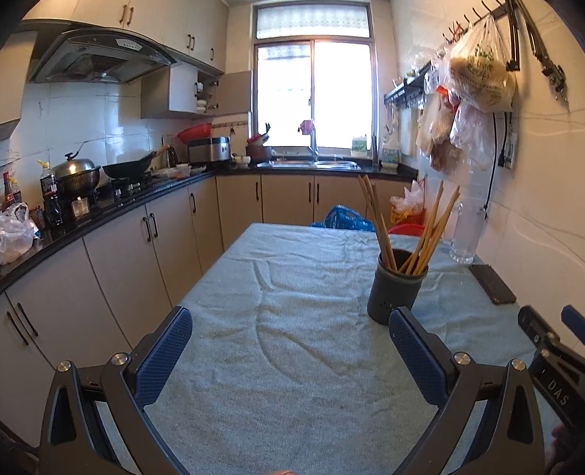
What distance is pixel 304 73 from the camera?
5.884 ft

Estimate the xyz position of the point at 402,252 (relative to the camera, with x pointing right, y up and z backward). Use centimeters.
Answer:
(18.1, -2.5, -35.2)

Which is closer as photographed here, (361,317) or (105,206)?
(361,317)

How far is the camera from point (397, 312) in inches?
3.99

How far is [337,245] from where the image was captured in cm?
59.6

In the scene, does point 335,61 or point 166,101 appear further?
point 335,61

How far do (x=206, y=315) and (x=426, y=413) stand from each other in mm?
348

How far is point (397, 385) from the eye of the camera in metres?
0.227

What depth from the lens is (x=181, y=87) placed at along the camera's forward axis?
1.312m

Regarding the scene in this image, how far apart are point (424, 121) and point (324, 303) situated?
121.4 cm

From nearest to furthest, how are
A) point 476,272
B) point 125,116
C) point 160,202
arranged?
point 476,272 → point 160,202 → point 125,116

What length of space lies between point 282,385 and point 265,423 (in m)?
0.057

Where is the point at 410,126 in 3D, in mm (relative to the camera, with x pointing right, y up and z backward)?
(843, 793, -1374)

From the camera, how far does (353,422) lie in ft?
0.613

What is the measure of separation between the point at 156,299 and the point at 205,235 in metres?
0.634

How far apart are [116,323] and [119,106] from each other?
1384 mm

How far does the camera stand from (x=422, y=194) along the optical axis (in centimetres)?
120.3

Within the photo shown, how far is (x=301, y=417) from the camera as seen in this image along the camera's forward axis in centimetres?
19.7

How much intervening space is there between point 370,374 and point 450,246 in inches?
21.40

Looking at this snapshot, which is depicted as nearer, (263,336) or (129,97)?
(263,336)

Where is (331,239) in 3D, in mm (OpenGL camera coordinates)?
(106, -7, -628)

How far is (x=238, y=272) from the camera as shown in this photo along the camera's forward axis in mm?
470

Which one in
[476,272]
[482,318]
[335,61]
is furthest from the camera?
[335,61]
